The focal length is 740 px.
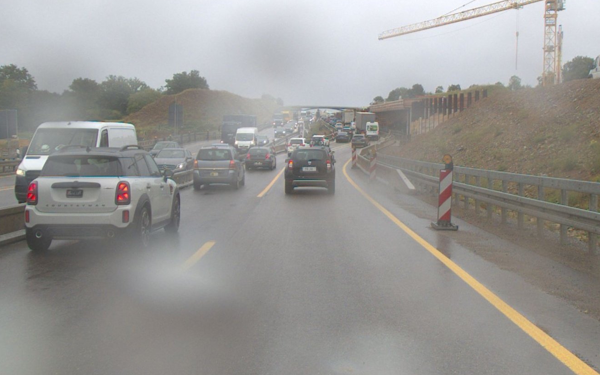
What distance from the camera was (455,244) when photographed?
15.3 meters

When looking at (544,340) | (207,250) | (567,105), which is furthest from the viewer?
(567,105)

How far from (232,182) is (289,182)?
3.31 m

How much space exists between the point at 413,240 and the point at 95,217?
7.25m

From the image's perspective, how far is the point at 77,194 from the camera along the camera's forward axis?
416 inches

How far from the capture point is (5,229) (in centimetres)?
1233

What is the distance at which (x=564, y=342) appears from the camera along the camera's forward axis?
588 cm

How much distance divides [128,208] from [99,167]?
27.4 inches

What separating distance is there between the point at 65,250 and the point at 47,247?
21.7 inches

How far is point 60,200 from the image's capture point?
34.6ft

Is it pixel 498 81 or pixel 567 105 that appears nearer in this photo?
pixel 498 81

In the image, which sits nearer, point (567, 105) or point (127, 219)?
point (127, 219)

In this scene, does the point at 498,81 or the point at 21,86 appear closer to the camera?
the point at 21,86

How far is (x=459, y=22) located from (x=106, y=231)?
27.6 ft

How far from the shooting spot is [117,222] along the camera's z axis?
10386 mm

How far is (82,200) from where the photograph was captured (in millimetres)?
10542

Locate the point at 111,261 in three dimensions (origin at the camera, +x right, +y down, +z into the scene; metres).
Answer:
(-2.67, 1.00, 10.59)

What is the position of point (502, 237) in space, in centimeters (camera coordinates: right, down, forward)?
(411, 96, 1494)

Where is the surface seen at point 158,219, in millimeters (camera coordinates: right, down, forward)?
(-2408, 520, 12678)

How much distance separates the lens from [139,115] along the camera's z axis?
1072 centimetres

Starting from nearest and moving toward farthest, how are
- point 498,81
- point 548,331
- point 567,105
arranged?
point 548,331 < point 498,81 < point 567,105

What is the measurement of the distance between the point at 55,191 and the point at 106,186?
0.71 meters

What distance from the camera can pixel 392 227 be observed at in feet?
50.7
